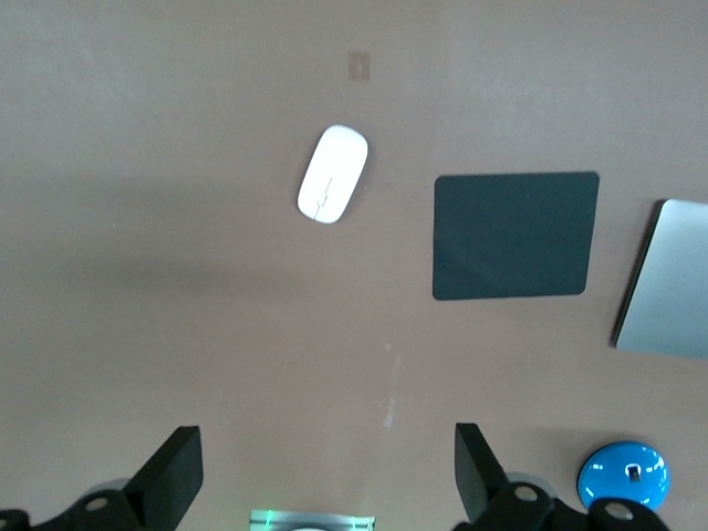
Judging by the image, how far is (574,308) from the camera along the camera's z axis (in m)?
0.582

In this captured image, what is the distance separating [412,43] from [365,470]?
582mm

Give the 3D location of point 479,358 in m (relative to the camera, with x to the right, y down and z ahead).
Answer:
(0.171, 0.124, 0.598)

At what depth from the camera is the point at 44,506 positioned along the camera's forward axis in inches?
24.84

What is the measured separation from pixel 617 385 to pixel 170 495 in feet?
2.198

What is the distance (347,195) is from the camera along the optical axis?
0.513m

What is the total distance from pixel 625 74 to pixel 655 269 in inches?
9.88

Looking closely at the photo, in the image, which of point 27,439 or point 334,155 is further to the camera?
point 27,439

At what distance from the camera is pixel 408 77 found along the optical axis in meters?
0.487

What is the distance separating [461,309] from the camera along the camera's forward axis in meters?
0.574

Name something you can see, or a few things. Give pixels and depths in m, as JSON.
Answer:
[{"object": "white mouse", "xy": [333, 189], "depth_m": 0.510}]

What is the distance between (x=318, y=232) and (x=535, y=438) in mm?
452

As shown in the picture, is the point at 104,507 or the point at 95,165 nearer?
the point at 104,507

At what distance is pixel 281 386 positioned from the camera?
593 millimetres

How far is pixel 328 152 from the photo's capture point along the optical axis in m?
0.497

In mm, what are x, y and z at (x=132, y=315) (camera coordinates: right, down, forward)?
(-292, 59, 552)

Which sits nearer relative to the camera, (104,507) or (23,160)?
(104,507)

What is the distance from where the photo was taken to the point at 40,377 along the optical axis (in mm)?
570
